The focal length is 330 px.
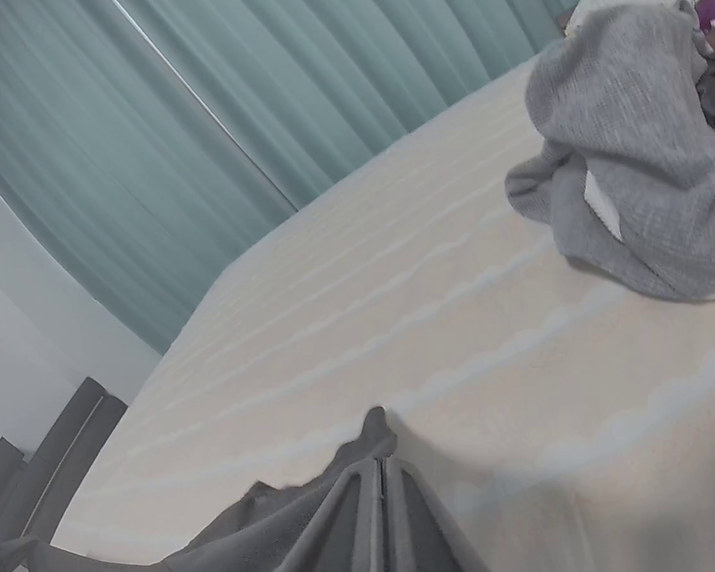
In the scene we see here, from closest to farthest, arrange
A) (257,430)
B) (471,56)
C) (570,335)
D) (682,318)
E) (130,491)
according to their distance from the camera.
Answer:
1. (682,318)
2. (570,335)
3. (257,430)
4. (130,491)
5. (471,56)

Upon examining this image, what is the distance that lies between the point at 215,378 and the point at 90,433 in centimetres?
184.5

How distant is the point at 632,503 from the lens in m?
0.089

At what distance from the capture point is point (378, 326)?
303mm

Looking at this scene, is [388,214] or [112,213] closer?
[388,214]

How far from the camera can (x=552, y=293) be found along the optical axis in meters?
0.193

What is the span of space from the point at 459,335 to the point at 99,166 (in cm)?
212.7

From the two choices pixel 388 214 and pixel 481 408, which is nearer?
pixel 481 408

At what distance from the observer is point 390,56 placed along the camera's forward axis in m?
1.116

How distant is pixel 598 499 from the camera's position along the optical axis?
0.099 meters

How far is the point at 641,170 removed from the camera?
13.0cm

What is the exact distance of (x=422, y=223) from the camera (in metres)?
0.406

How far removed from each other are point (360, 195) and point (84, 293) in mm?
2254

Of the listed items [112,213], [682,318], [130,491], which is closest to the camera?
[682,318]

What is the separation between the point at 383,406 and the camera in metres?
0.223

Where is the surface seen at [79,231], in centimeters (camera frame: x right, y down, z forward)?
(-180.9, -35.6, 177.1)

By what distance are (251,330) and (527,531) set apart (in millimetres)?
518

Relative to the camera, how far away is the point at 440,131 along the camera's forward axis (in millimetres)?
734

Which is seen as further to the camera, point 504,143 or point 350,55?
point 350,55

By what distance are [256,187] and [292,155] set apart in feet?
0.816

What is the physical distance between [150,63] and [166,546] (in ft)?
5.732

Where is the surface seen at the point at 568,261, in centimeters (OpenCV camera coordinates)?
(14.5, -1.8, 20.2)

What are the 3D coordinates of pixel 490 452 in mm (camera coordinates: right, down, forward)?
(67, 85, 149)
